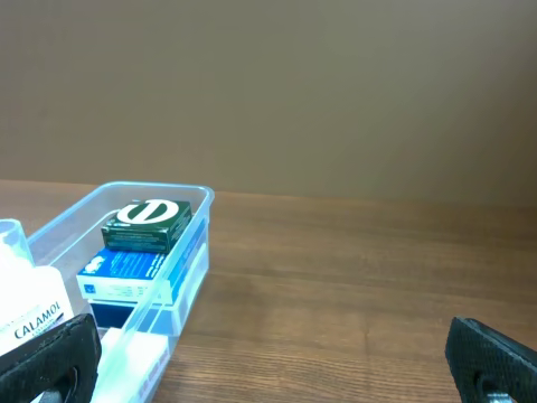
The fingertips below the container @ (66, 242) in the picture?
yes

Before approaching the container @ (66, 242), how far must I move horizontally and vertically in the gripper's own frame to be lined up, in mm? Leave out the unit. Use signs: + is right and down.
[-214, 113]

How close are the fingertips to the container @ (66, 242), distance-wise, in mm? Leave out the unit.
334

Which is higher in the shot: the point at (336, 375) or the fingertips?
the fingertips

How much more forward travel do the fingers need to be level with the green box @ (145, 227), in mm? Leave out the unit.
208

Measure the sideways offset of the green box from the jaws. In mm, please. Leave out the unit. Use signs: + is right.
-122

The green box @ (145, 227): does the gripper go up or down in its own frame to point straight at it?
down

